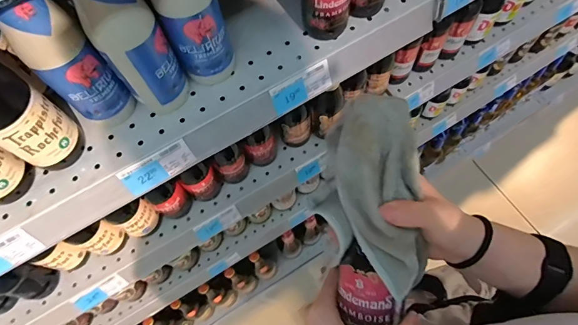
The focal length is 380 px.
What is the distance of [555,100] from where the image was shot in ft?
4.70

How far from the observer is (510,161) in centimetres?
156.7

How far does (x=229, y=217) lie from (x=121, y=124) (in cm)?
28.3

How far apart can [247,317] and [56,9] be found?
130.4cm

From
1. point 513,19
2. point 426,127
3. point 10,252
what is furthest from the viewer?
point 426,127

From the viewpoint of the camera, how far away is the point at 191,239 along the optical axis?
646mm

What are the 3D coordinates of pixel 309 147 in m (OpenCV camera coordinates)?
(0.036, -0.027, 0.671)

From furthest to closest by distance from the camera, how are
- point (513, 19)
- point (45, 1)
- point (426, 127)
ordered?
point (426, 127)
point (513, 19)
point (45, 1)

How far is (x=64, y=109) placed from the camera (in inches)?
15.60

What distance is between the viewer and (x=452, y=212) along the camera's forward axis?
0.30 m

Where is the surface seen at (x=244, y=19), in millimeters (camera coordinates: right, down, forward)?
(-55, -179, 473)

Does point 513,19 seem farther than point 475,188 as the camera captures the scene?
No

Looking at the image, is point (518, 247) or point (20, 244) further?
point (20, 244)

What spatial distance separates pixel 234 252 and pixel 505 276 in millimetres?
694

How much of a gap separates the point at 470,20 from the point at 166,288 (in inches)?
33.21

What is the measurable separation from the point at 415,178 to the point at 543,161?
5.212ft

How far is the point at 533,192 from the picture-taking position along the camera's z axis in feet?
5.19

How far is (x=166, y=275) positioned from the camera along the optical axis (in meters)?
0.87

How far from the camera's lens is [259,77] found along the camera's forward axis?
1.445ft

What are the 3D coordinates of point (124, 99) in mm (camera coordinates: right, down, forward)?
(-175, -67, 405)

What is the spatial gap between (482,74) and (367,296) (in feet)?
3.00

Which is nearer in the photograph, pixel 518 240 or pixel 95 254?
pixel 518 240

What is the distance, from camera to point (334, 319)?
1.041 ft
